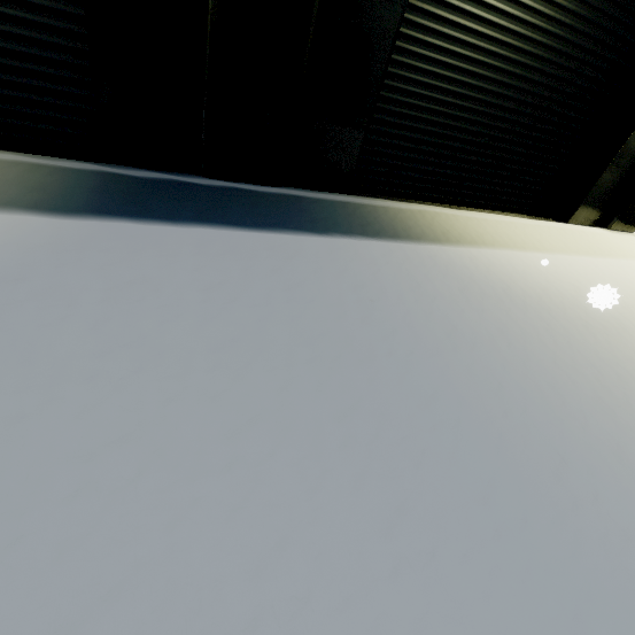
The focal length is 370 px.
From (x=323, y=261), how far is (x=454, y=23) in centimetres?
367

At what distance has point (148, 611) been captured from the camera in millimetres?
1351

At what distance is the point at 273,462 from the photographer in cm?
189

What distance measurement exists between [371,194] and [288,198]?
184 cm

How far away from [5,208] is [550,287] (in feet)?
18.2

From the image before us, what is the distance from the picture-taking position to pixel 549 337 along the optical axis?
357 cm

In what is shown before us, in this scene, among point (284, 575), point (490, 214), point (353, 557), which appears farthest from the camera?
point (490, 214)

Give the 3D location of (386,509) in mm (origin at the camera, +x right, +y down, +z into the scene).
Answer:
(352, 973, 1849)

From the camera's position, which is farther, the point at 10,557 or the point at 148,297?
the point at 148,297

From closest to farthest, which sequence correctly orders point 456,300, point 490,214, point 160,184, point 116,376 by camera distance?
1. point 116,376
2. point 456,300
3. point 160,184
4. point 490,214

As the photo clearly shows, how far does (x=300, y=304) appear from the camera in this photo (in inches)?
117

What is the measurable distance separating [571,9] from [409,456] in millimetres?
6367

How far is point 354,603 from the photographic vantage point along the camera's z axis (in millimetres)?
1510

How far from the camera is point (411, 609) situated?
1.54m

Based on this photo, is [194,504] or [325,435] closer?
[194,504]

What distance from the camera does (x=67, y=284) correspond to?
2.51 meters

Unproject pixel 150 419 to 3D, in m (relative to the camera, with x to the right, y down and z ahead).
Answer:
(-0.85, 0.53, 1.91)

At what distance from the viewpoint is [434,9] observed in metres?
4.42

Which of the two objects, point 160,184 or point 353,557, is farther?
point 160,184

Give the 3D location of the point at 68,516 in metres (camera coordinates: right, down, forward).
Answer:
(-1.01, 0.81, 1.51)

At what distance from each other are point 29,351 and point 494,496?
8.89 ft

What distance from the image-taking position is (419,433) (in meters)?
2.26

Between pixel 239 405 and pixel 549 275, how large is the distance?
14.8ft
